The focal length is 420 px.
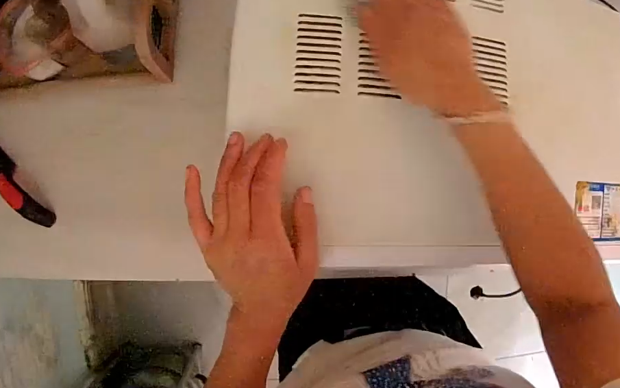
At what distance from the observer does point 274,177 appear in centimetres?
31.7

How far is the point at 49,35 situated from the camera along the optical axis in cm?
52.9

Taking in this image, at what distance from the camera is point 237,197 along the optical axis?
313 mm

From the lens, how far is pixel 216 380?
348 millimetres

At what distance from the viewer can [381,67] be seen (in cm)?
35.0

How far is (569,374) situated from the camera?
0.255 m
